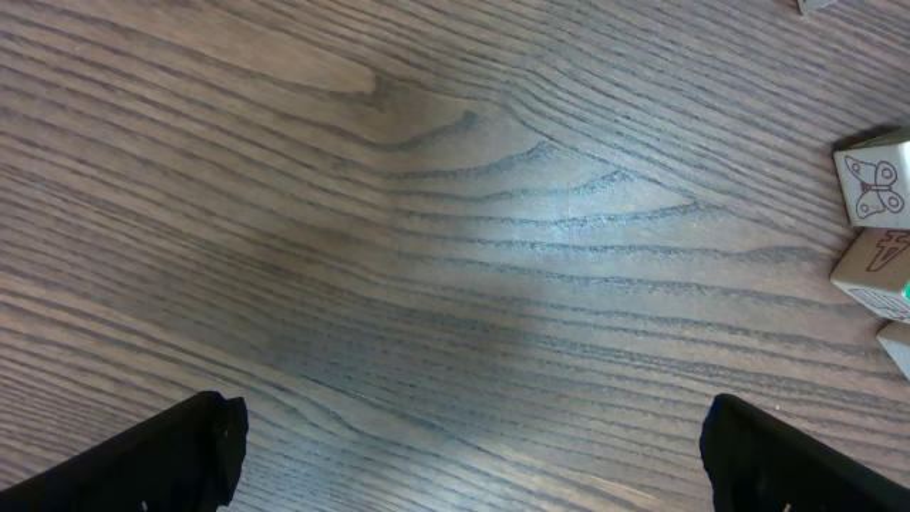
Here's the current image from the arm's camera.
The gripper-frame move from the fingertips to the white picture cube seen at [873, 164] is 14.8 cm to the right, 3.0 cm up and 9.0 cm forward.
